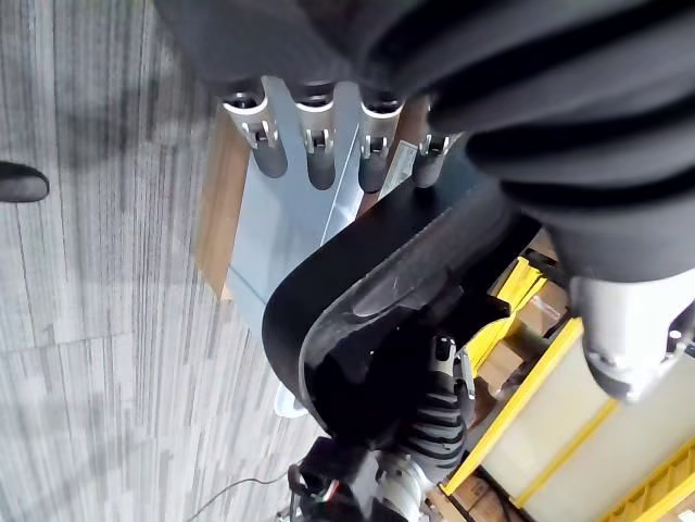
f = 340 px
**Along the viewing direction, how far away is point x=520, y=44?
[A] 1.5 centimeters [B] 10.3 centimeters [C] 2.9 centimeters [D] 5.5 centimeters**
D

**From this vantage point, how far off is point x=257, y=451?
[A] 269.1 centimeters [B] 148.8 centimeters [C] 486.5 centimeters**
B

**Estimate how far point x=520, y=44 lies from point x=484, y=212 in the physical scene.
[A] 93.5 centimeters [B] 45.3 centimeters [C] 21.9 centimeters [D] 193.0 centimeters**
C

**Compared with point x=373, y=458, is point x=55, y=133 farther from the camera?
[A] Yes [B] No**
A

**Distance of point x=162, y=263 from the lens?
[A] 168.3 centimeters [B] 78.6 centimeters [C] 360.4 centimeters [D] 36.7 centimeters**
B

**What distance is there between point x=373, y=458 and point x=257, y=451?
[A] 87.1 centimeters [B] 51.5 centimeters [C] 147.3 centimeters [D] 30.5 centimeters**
C

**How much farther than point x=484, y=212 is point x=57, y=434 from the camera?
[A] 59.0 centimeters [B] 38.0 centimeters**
A

